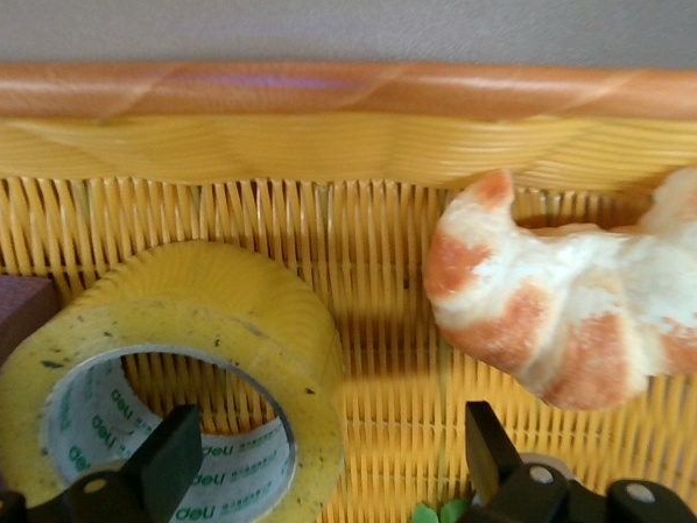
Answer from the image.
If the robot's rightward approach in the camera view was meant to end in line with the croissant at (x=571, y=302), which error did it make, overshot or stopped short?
stopped short

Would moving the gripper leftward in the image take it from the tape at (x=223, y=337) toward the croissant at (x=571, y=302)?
no

